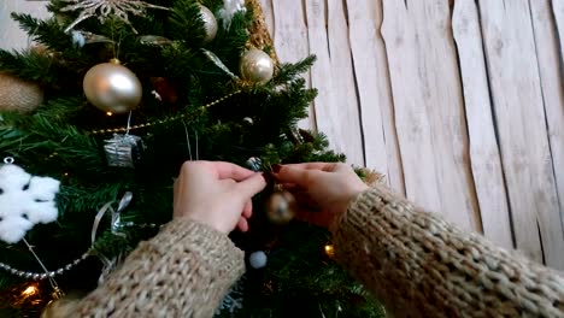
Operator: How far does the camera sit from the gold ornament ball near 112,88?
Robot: 0.708 meters
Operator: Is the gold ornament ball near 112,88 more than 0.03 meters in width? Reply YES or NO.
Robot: YES
